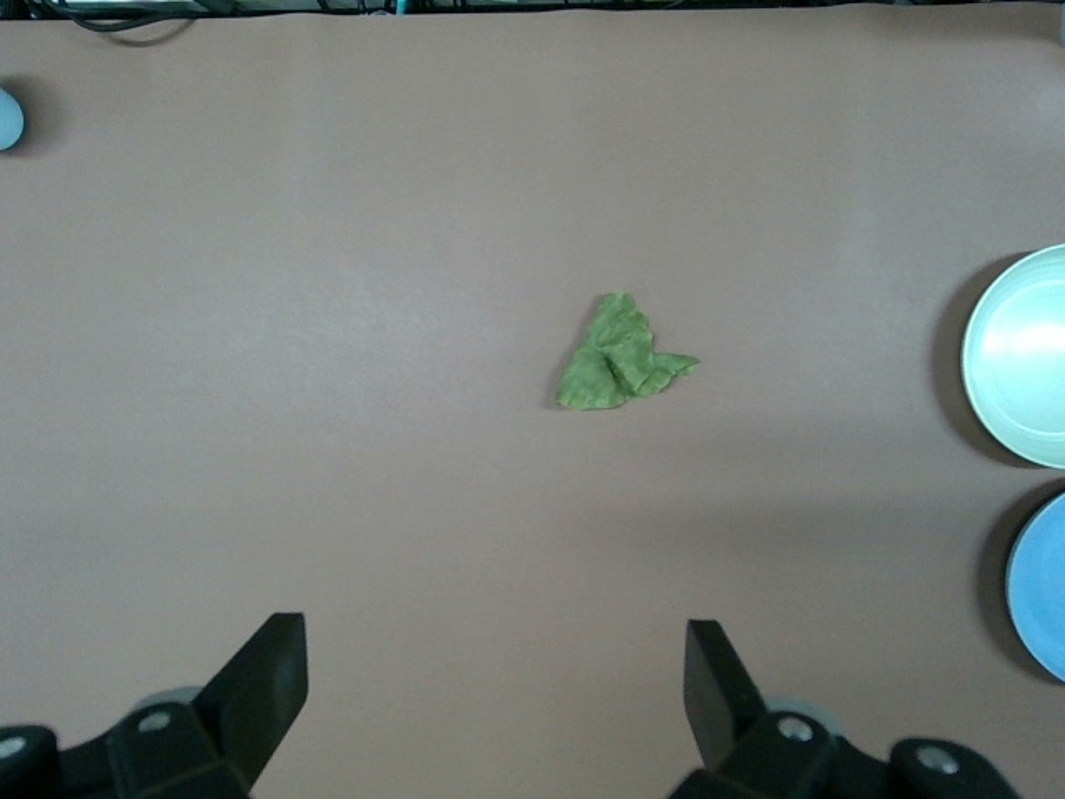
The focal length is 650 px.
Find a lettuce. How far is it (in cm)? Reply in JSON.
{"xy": [619, 355], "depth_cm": 57.7}
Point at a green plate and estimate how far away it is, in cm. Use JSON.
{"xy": [1024, 358], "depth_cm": 58.0}
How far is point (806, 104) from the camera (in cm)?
58.6
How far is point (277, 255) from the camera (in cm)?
60.4
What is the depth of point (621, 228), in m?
0.594
